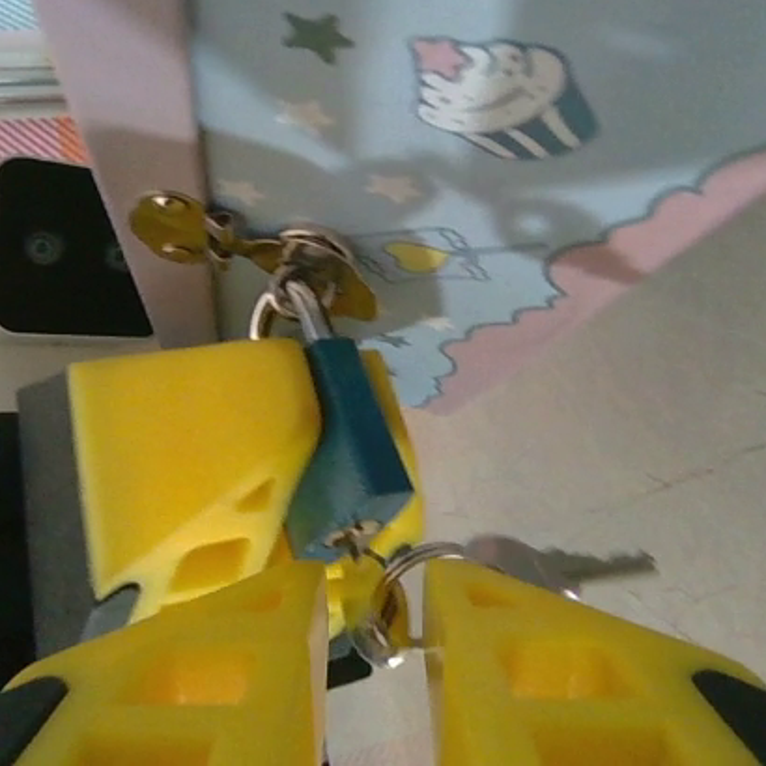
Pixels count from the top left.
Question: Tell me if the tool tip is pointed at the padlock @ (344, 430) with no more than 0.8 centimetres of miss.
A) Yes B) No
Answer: B

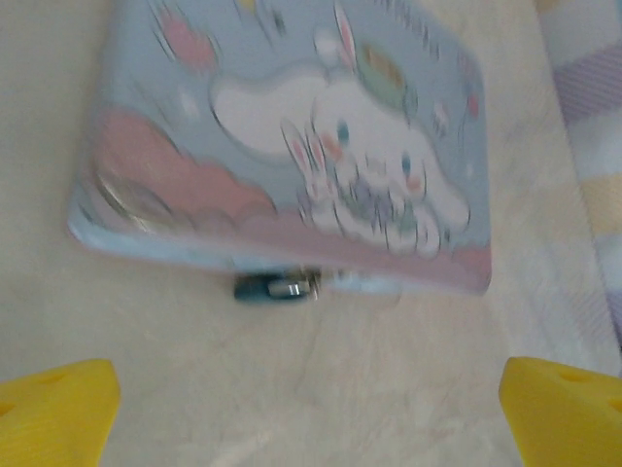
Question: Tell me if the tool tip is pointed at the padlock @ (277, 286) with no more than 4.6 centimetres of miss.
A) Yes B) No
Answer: A

